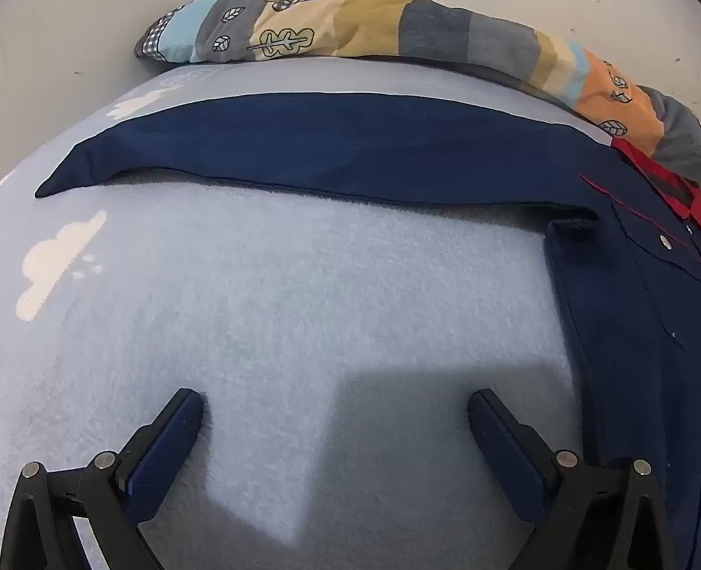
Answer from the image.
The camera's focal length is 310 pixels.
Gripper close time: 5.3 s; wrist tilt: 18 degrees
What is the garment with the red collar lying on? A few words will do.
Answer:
A pale blue fuzzy cover
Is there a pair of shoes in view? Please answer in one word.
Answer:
No
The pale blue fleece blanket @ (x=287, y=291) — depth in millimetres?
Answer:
128 millimetres
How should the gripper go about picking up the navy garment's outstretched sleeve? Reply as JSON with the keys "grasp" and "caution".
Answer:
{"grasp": "pinch the sleeve near its free end", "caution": "avoid catching the fuzzy fabric underneath"}
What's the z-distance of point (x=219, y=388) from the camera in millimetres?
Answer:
100 millimetres
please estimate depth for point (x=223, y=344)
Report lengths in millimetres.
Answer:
111 millimetres
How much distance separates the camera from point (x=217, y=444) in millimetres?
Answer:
87 millimetres
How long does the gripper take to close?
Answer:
The gripper takes 5.3 s to close.
